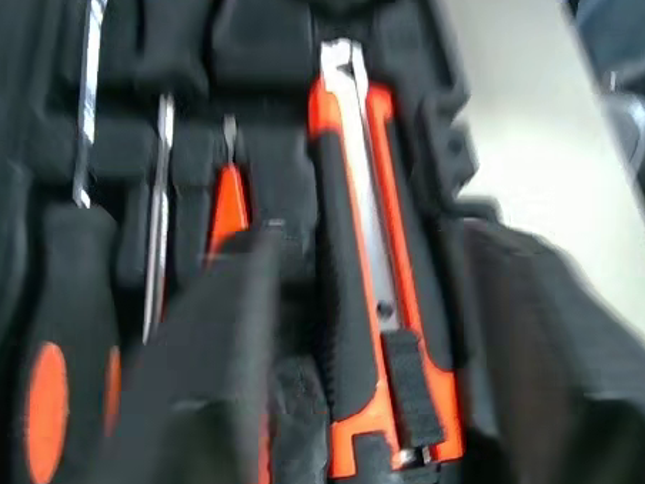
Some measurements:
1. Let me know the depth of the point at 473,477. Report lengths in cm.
roughly 14.7 centimetres
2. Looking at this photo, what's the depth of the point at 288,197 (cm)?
roughly 16.5 centimetres
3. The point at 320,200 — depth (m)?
roughly 0.167 metres
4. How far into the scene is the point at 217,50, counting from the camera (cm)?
roughly 18.3 centimetres
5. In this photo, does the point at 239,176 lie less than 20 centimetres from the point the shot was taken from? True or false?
true
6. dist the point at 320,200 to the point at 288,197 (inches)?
roughly 0.4 inches
